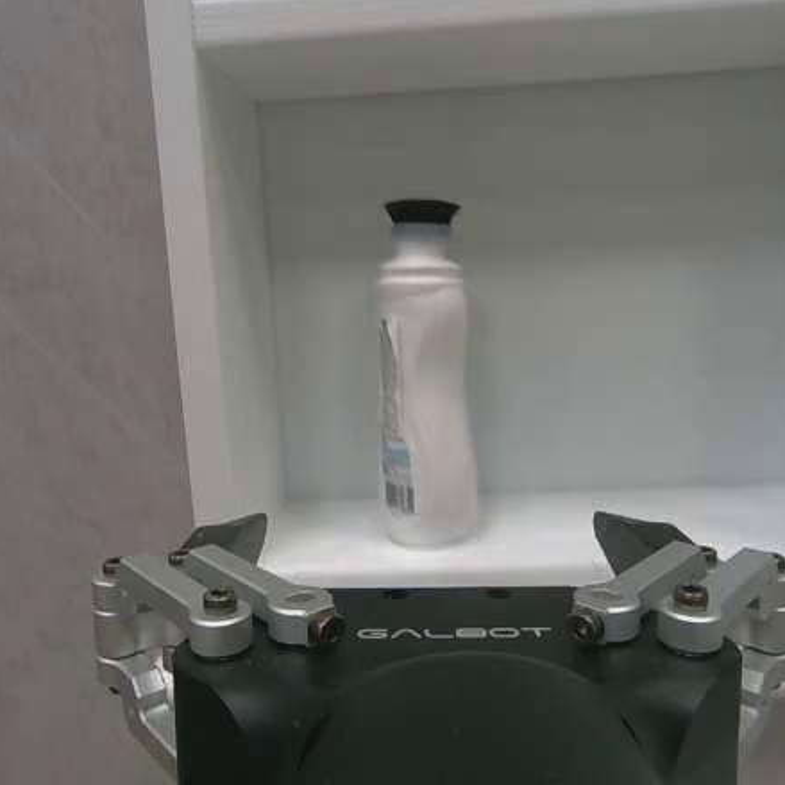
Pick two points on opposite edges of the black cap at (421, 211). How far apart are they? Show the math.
True size ≈ 2.9 cm
Endpoints: (388, 211), (456, 211)
Apparent size = 456 - 388 = 68 px
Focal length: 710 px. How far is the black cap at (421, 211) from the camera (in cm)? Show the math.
Depth = focal length × true size / apparent size = 710 × 2.9 / 68 = 30.3 cm
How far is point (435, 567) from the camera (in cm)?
28.7
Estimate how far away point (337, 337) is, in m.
0.37
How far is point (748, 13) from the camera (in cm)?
25.7
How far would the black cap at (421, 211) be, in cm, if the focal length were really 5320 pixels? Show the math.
Depth = focal length × true size / apparent size = 5320 × 2.9 / 68 = 226.9 cm
